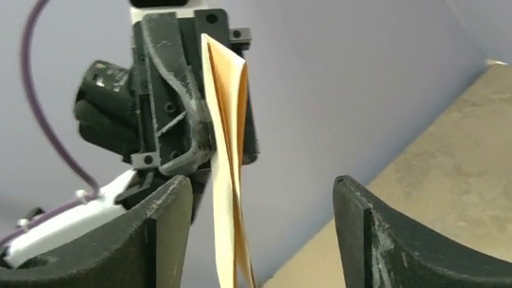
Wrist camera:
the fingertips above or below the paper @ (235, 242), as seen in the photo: above
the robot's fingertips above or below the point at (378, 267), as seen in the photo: above
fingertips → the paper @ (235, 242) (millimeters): 26
